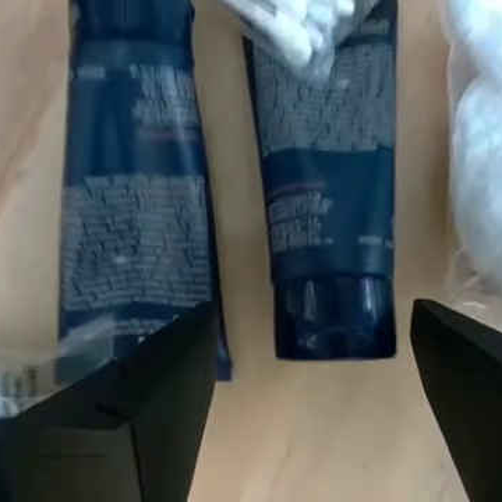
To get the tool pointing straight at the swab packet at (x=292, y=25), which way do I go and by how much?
0.8 cm to the left and 6.8 cm up
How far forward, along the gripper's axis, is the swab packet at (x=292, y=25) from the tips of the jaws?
2.6 cm
